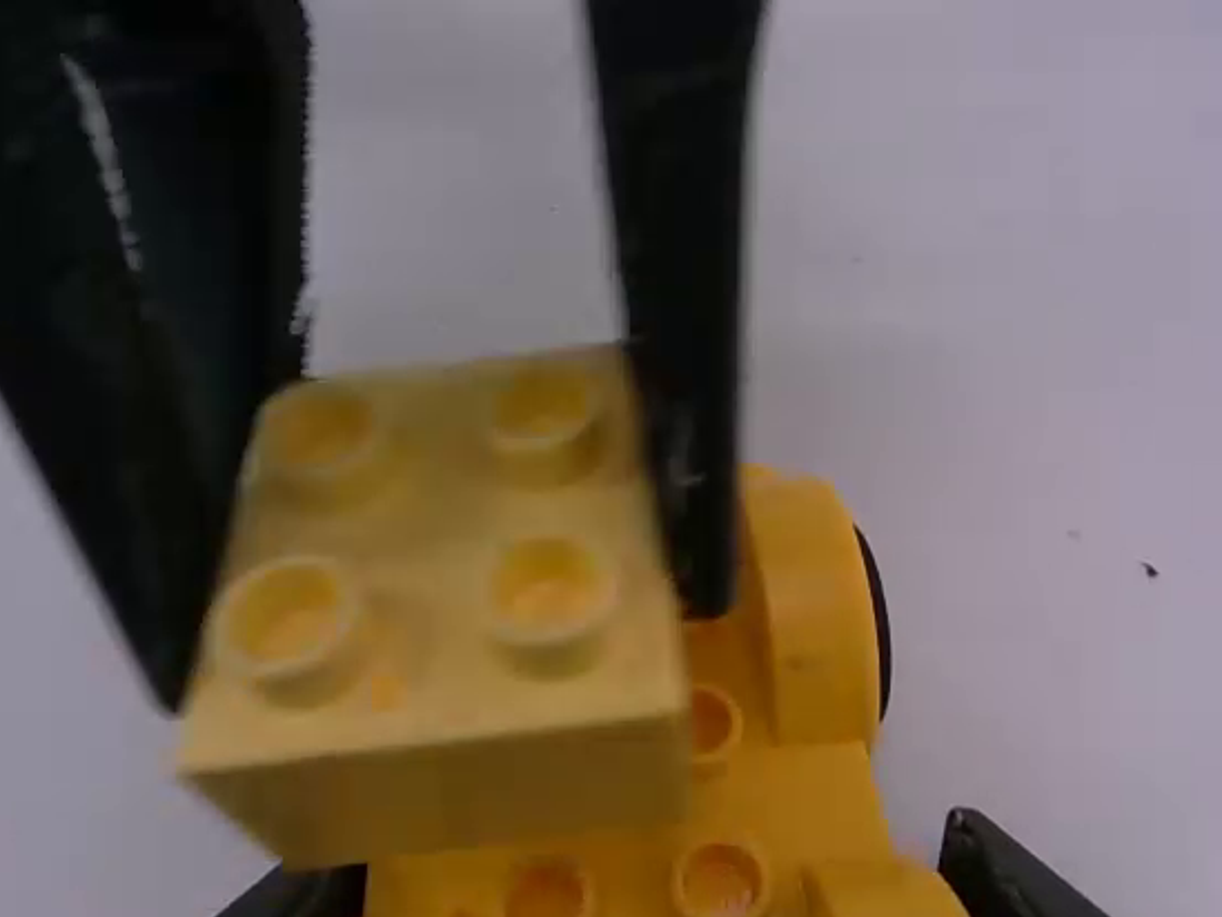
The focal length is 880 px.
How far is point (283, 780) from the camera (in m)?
0.058
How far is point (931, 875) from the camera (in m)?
0.075
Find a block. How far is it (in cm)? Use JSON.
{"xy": [441, 666], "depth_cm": 5.9}
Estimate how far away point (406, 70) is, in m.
0.237
